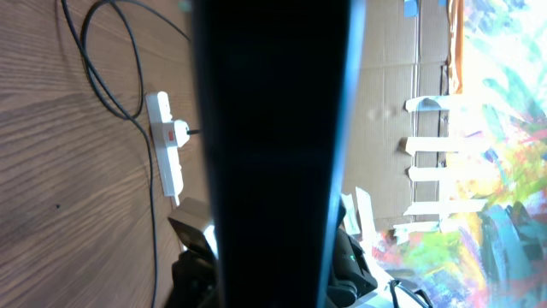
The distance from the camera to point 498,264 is 115 centimetres.
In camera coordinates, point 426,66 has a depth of 94 centimetres.
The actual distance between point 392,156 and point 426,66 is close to 33 centimetres.
